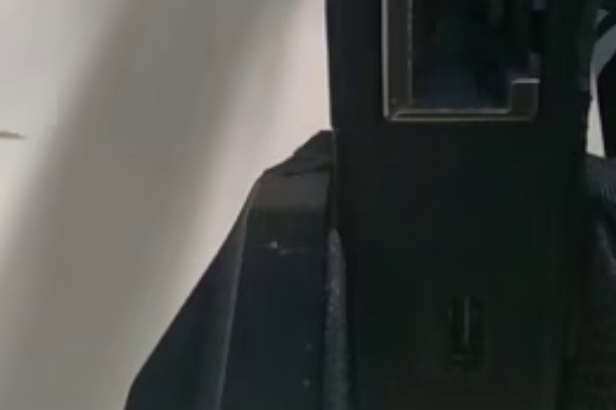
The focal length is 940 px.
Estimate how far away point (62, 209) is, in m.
0.206
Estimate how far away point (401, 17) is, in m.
0.073
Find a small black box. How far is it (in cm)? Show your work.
Pixel: (456, 110)
Edges: (332, 92), (586, 92)
Apparent span = 586 − 332 = 254 px
Physical span ≈ 2.0 cm
Distance from the camera = focal length × physical span / apparent span = 940 × 2.0 / 254 = 7.4 cm
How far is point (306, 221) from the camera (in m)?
0.076
